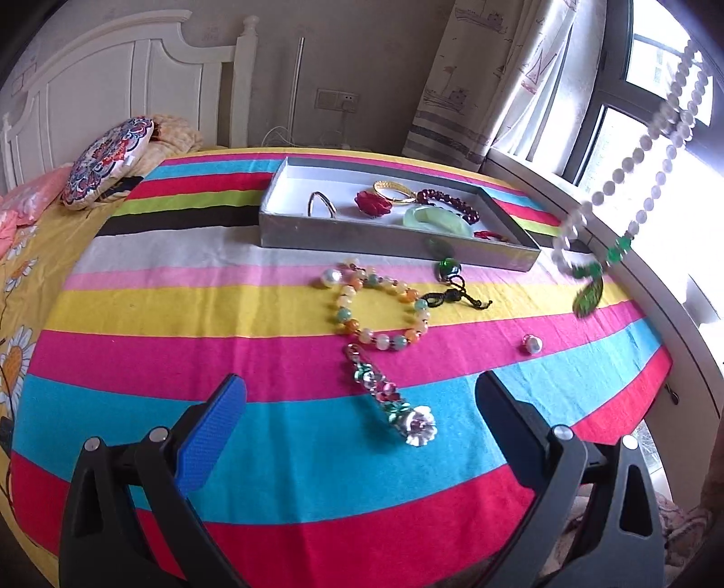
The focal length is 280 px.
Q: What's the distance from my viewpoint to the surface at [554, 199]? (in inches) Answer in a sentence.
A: From the lens, the surface at [554, 199] is about 19.9 inches away.
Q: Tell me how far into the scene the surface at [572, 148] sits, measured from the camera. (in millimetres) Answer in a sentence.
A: From the lens, the surface at [572, 148] is about 707 millimetres away.
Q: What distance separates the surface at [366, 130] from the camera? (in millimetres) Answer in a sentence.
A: The surface at [366, 130] has a depth from the camera of 1029 millimetres.
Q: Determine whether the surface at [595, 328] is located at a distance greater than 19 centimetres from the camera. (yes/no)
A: Yes
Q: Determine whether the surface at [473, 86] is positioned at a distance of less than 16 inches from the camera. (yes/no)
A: No
